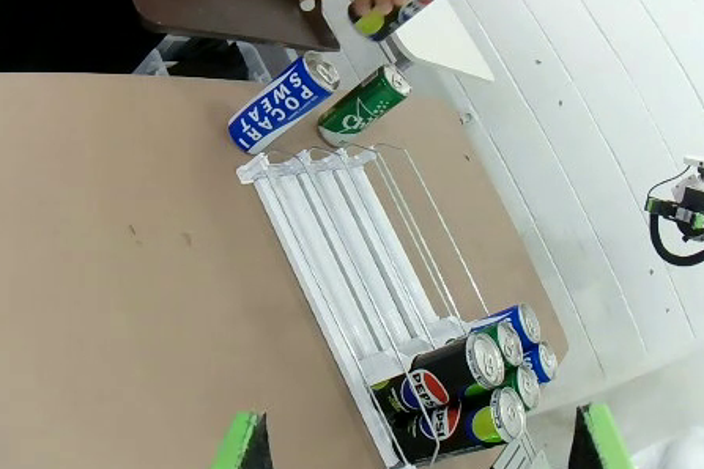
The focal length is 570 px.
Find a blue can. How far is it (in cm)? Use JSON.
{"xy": [311, 79], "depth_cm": 55.1}
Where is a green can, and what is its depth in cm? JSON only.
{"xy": [385, 88], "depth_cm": 68.3}
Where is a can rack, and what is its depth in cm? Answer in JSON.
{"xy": [345, 252], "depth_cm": 67.0}
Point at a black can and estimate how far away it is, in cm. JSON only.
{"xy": [485, 422], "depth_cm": 50.8}
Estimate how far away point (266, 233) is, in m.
0.599
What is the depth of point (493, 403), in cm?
51.2
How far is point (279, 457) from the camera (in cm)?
48.6
